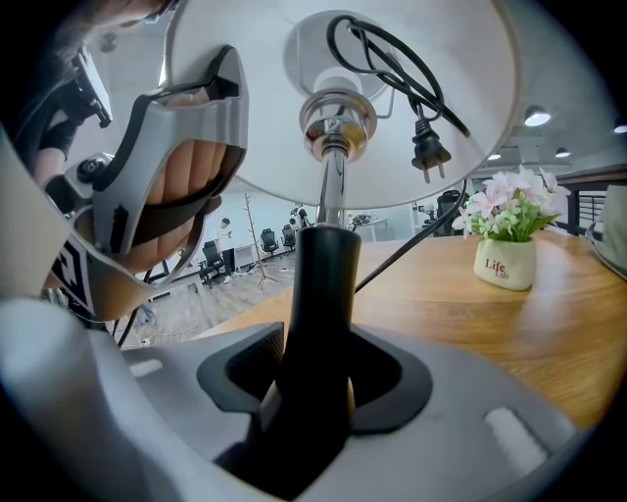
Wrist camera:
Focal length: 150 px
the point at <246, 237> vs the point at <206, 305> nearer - The point at <206, 305>.
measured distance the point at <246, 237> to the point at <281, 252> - 1.20 m.
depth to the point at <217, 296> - 2.41 m.
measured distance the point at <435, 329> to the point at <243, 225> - 4.70 m.
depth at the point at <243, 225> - 4.16 m.
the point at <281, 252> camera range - 4.76 m.
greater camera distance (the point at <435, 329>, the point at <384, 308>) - The point at <384, 308>.
